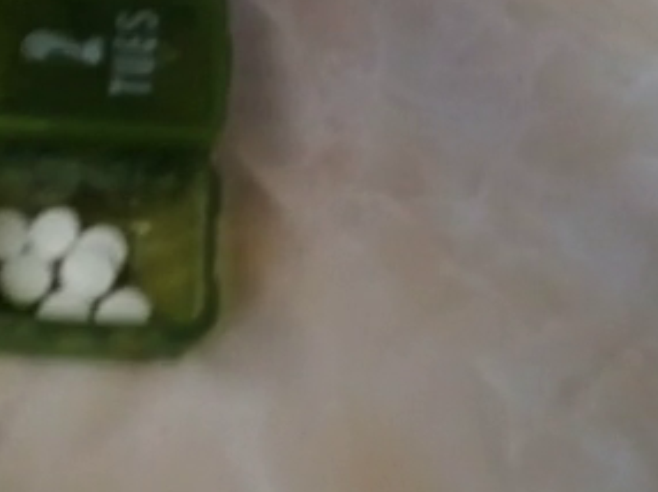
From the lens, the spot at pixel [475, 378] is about 7.4 inches away.
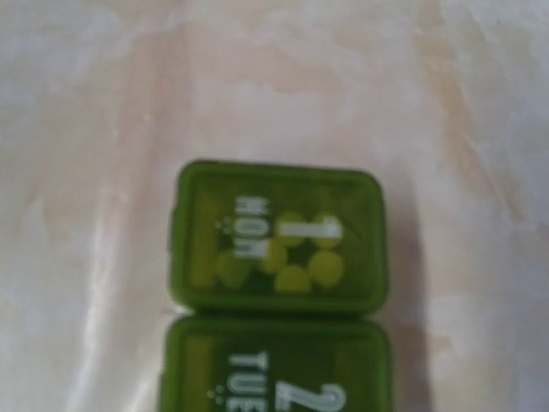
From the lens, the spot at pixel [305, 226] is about 3.5 inches away.
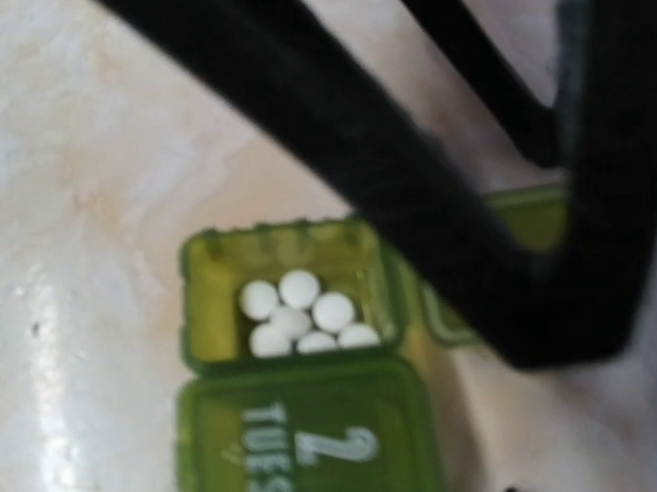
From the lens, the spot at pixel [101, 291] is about 4.7 inches away.
